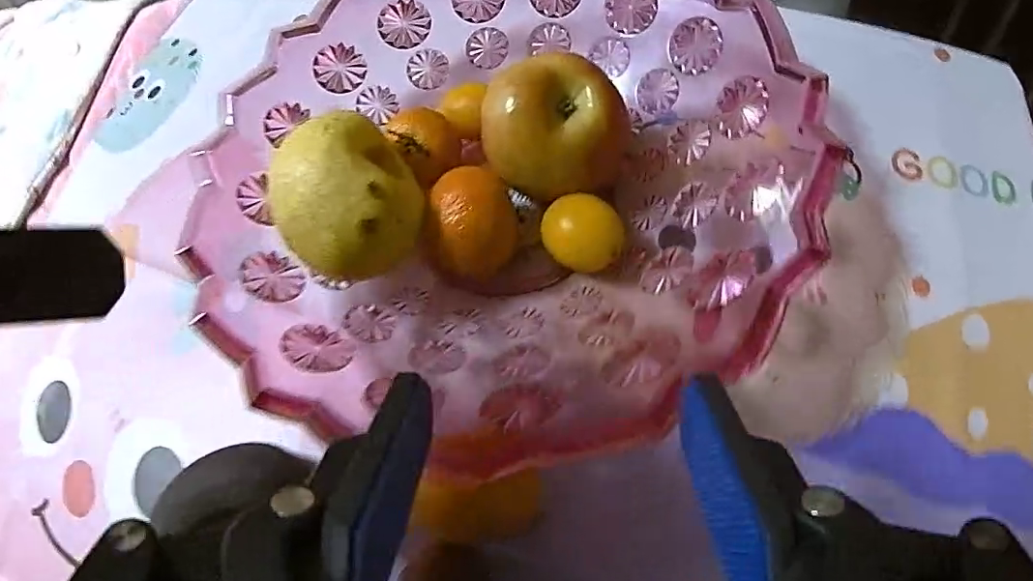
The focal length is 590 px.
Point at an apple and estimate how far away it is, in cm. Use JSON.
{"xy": [556, 126], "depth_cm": 23.7}
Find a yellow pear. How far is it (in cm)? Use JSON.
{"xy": [346, 196], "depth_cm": 20.9}
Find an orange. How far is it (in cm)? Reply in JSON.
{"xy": [477, 506], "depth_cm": 18.2}
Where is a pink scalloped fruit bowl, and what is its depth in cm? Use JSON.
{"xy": [322, 341], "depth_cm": 21.3}
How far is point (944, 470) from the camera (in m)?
0.20
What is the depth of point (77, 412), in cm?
25.0
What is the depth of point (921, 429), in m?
0.21
